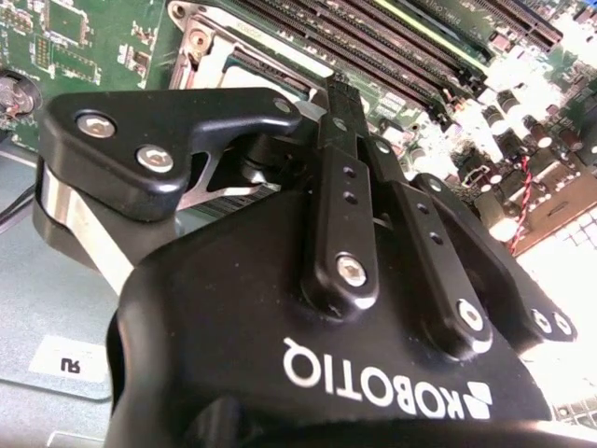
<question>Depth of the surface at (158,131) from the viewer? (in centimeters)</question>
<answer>Somewhere near 7.8 cm.</answer>
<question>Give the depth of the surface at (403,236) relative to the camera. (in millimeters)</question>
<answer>Around 86 mm.</answer>
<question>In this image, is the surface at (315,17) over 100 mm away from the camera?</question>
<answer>Yes.</answer>
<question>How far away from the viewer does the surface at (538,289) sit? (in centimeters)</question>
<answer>Somewhere near 9.3 cm.</answer>
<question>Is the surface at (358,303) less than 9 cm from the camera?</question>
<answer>Yes.</answer>
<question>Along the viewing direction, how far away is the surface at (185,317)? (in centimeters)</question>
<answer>Roughly 5.2 cm from the viewpoint.</answer>
